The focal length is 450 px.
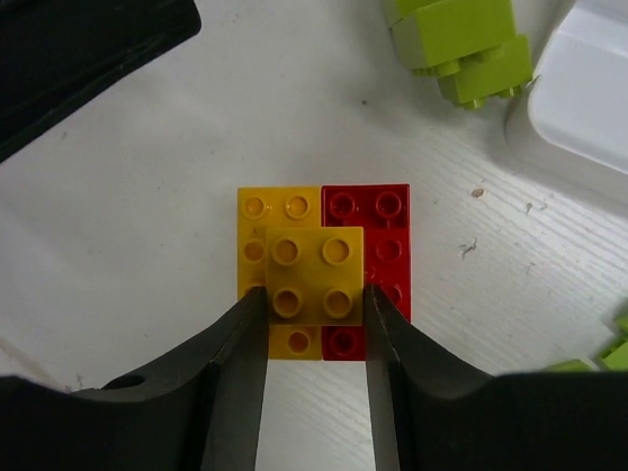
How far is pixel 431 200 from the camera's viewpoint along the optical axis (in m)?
0.21

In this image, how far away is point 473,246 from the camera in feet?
0.69

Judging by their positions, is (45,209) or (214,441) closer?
(214,441)

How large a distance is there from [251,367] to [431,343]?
4.5cm

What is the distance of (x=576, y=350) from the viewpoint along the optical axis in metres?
0.20

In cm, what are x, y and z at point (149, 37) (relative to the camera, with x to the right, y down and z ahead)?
(-4.3, -5.1, 11.7)

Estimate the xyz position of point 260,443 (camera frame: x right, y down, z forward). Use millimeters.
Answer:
(-27, 106, 225)

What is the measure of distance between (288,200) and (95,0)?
0.08 meters

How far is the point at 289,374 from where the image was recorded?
8.79 inches

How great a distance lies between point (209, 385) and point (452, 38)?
132 mm

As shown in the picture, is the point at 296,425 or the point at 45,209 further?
the point at 45,209

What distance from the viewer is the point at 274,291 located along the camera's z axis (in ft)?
0.47

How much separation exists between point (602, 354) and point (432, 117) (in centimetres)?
13.7

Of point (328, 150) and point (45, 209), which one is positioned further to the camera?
point (45, 209)

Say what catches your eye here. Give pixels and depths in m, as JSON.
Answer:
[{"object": "yellow square brick", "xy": [314, 269], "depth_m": 0.142}, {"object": "red plate", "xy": [384, 224], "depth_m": 0.159}, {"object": "yellow plate", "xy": [268, 207], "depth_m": 0.161}]

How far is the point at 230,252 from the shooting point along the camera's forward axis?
0.23 metres

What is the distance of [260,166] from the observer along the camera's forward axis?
0.746ft

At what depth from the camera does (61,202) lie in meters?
0.25
